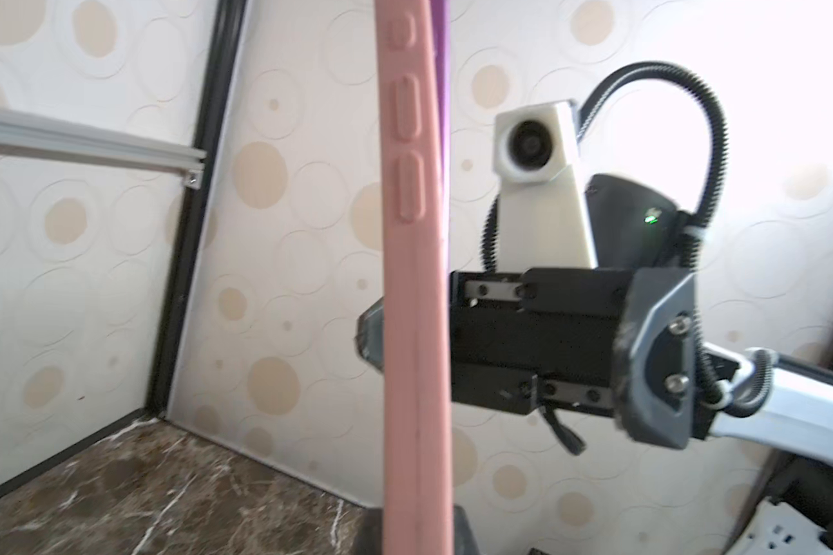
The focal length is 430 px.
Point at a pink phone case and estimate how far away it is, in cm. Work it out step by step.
Position in the image: (417, 537)
Opposite edges: (384, 286), (446, 285)
Size in the image = √((446 - 384)² + (286 - 285)²) = 62 px
Real size ≈ 1.0 cm
Distance = focal length · real size / size in the image = 430 · 1.0 / 62 = 6.9 cm
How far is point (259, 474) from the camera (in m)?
0.707
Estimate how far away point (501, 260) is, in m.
0.235
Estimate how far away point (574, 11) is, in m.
0.627
